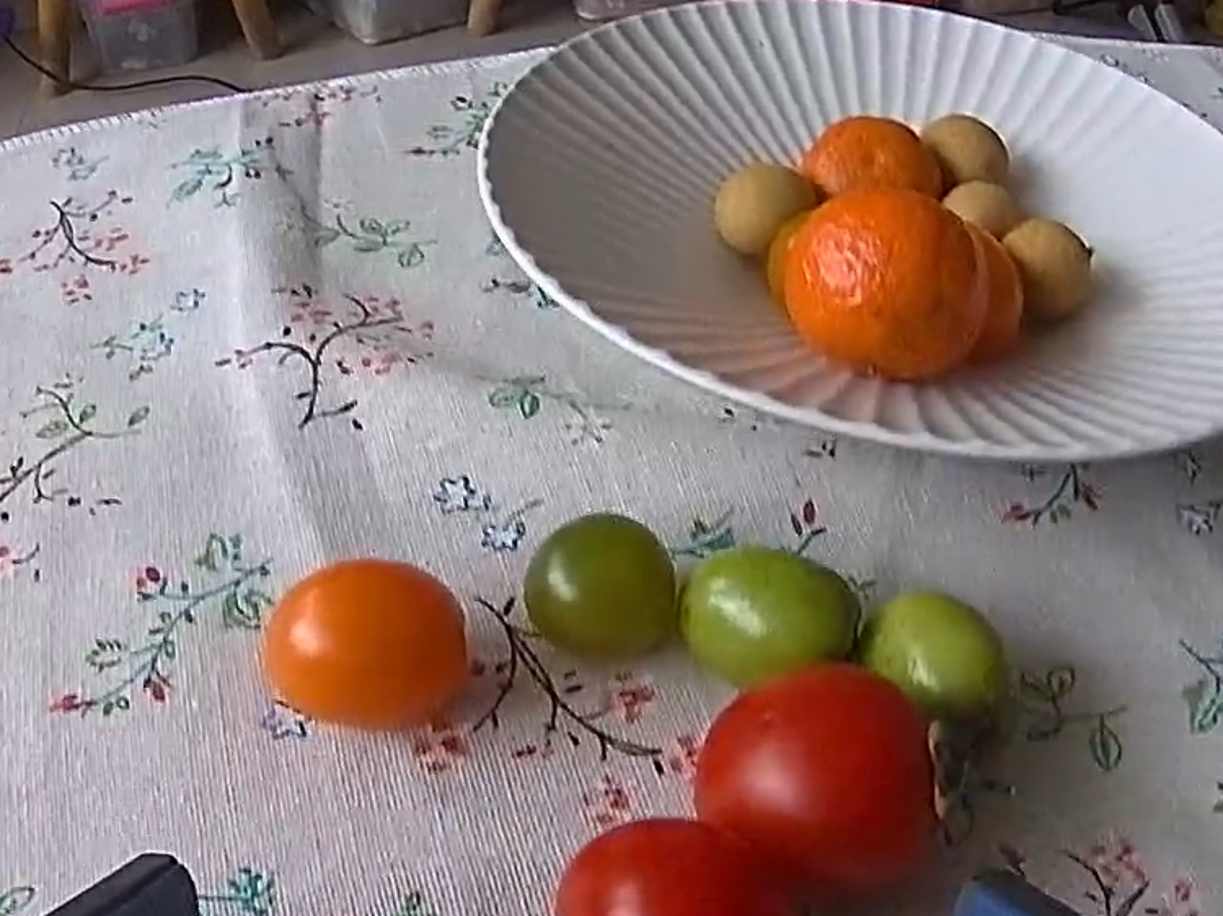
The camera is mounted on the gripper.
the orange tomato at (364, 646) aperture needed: 0.04 meters
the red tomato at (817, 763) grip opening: 0.04 meters
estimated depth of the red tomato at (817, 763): 0.18 meters
